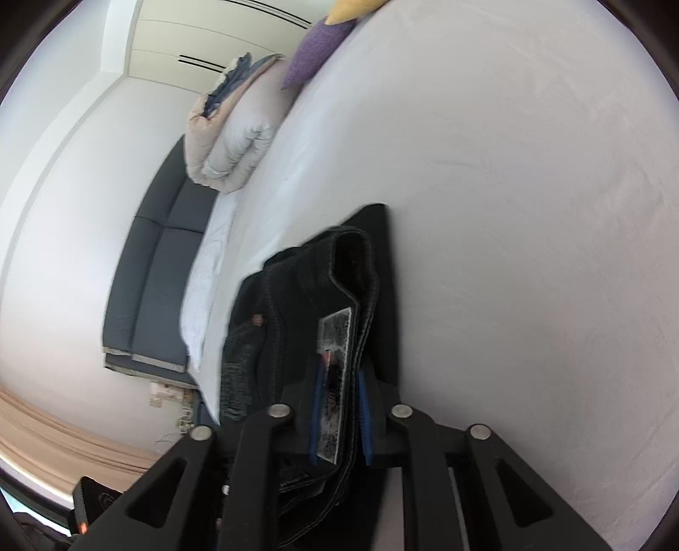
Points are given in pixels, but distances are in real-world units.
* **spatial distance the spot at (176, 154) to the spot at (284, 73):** 1.39 m
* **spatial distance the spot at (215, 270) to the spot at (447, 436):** 1.36 m
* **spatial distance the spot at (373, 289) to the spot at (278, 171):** 0.53 m
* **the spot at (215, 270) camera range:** 1.24 m
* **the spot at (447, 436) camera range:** 0.07 m
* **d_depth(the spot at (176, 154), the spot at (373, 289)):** 1.51 m
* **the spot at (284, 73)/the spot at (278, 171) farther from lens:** the spot at (284, 73)
